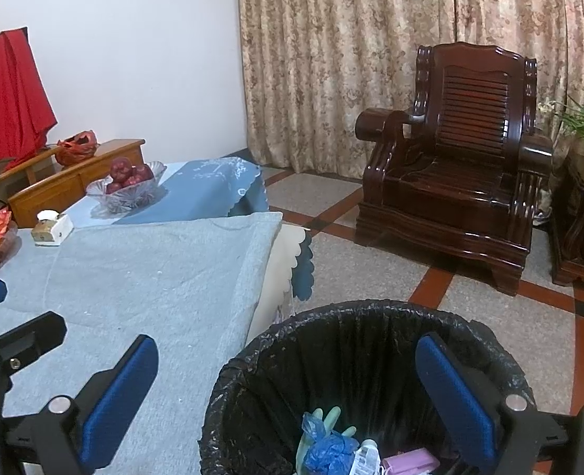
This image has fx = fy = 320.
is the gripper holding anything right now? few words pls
no, nothing held
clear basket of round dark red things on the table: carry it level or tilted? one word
level
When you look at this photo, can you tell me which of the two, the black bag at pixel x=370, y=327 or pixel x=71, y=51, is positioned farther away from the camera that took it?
Pixel x=71, y=51.
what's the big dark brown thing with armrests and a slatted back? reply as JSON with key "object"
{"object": "wooden armchair"}
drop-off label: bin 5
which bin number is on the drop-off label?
bin 5
